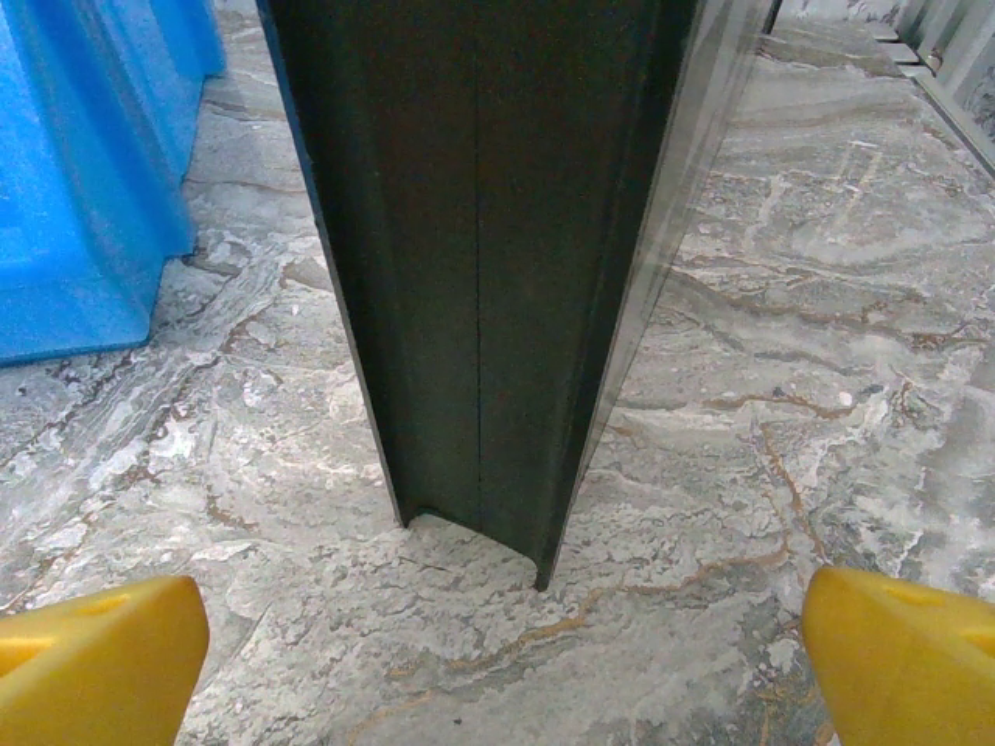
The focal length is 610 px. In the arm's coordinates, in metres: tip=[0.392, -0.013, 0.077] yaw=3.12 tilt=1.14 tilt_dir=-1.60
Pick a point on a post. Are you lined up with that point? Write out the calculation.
Post: at (482, 264)
Going straight down, the gripper lands at: (502, 693)
Gap right in the image ~ -0.004 m
Gap up in the image ~ 0.031 m
Image right, in the arm's axes = (cos(yaw), sin(yaw)) = (cos(3.12), sin(3.12)) = (-1.000, 0.022)
Image up, in the arm's axes = (-sin(yaw), cos(yaw)) = (-0.022, -1.000)
Move = gap right * image right + gap up * image up = -0.004 * (-1.000, 0.022) + 0.031 * (-0.022, -1.000) = (0.003, -0.031) m
Goal = tip + move = (0.392, -0.013) + (0.003, -0.031) = (0.395, -0.044) m
Length of the move = sqrt(0.003**2 + (-0.031)**2) = 0.031 m
Lined up (within 0.02 m)? 0.031 >= 0.02, so no
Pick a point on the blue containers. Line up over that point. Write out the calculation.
Blue containers: at (90, 171)
Going straight down, the gripper lands at: (502, 693)
Gap right in the image ~ -0.107 m
Gap up in the image ~ 0.111 m
Image right, in the arm's axes = (cos(yaw), sin(yaw)) = (cos(3.12), sin(3.12)) = (-1.000, 0.022)
Image up, in the arm's axes = (-sin(yaw), cos(yaw)) = (-0.022, -1.000)
Move = gap right * image right + gap up * image up = -0.107 * (-1.000, 0.022) + 0.111 * (-0.022, -1.000) = (0.105, -0.113) m
Goal = tip + move = (0.392, -0.013) + (0.105, -0.113) = (0.497, -0.126) m
Length of the move = sqrt(0.105**2 + (-0.113)**2) = 0.154 m
Lined up before moving (within 0.02 m)? 0.154 >= 0.02, so no
